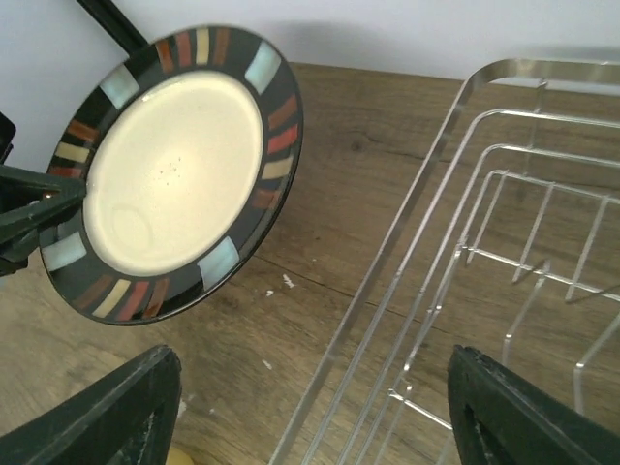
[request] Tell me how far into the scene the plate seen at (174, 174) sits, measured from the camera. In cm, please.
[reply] 26.5 centimeters.
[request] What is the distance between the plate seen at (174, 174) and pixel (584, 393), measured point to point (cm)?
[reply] 29.4 centimeters.
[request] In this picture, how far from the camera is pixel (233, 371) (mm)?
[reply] 313 millimeters.
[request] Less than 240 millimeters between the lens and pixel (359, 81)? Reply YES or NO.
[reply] NO.
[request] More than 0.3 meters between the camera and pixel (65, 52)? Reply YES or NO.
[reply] YES.
